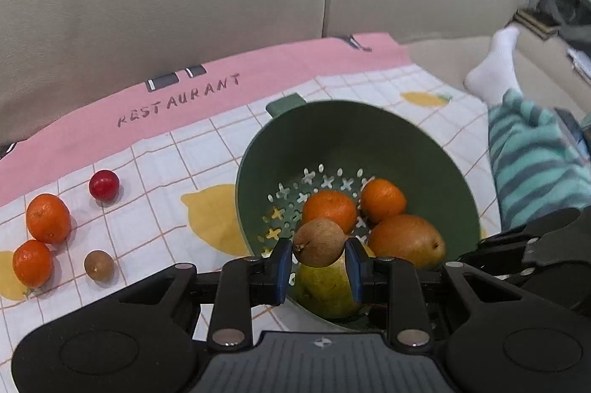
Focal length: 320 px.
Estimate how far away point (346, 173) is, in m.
0.324
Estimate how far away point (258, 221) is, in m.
0.249
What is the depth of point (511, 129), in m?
0.363
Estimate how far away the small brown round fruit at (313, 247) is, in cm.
14.8
